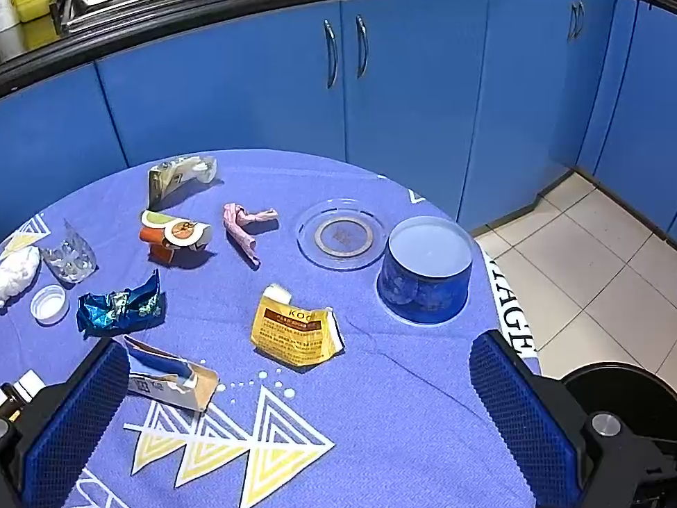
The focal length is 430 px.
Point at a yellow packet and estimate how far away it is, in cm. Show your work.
Pixel: (297, 338)
Edge pixels: (256, 313), (341, 350)
Span in pixels = √((341 - 256)² + (350 - 313)²) = 93 px
Real span ≈ 7.0 cm
Distance from the camera = focal length × real span / span in pixels = 430 × 7.0 / 93 = 32.4 cm
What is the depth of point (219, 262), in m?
0.394
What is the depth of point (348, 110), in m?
0.723
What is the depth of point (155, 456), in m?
0.250
